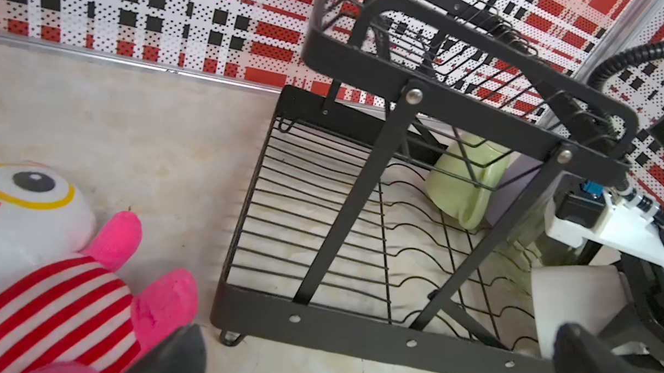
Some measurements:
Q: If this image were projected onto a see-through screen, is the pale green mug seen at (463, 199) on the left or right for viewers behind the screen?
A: left
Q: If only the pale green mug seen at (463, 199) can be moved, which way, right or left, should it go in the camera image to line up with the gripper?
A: left
